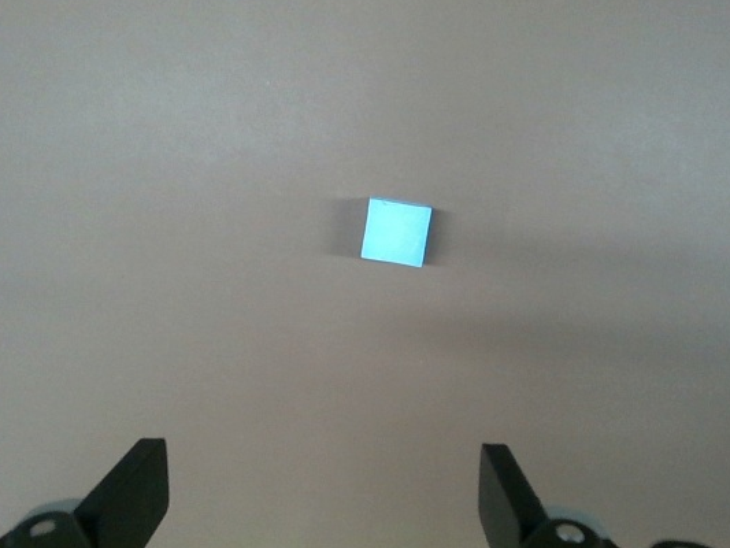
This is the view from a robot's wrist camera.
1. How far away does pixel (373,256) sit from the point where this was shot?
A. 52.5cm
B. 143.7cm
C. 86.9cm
A.
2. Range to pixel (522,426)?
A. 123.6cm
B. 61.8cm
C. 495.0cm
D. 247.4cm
B.
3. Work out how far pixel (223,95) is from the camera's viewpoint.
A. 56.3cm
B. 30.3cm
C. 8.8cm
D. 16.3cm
A.
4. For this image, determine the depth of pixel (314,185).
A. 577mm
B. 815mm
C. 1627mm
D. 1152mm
A.
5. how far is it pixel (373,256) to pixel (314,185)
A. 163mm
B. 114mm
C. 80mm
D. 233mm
B.
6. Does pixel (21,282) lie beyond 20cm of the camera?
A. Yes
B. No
A.
